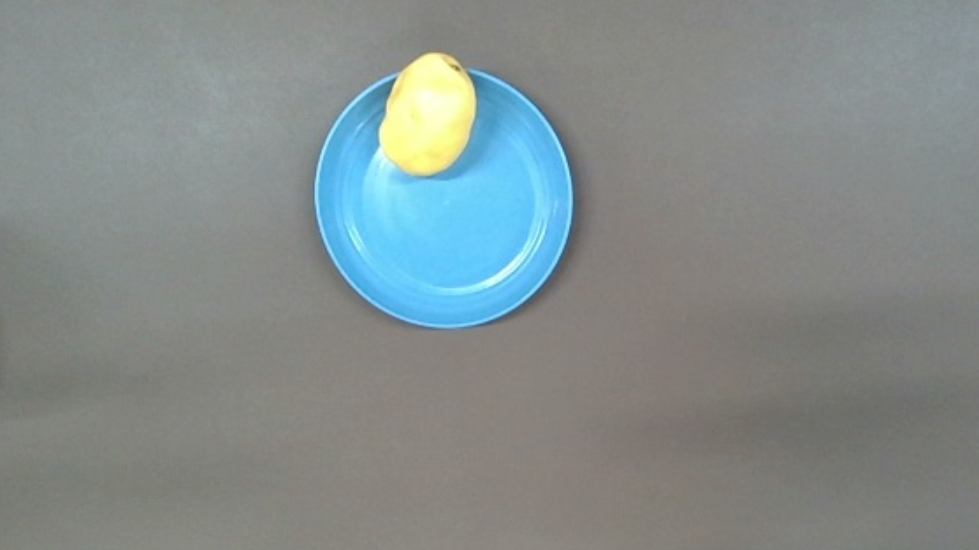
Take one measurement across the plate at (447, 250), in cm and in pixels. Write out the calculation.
Real span ≈ 20.0 cm
Opposite edges: (317, 206), (572, 194)
Span in pixels = √((572 - 317)² + (206 - 194)²) = 255 px
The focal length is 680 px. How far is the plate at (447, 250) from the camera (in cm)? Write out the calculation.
Depth = focal length × real span / span in pixels = 680 × 20.0 / 255 = 53.3 cm
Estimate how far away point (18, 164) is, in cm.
54.2
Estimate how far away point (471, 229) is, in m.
0.546
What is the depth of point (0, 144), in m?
0.538
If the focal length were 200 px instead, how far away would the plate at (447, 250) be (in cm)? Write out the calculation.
Depth = focal length × real span / span in pixels = 200 × 20.0 / 255 = 15.7 cm
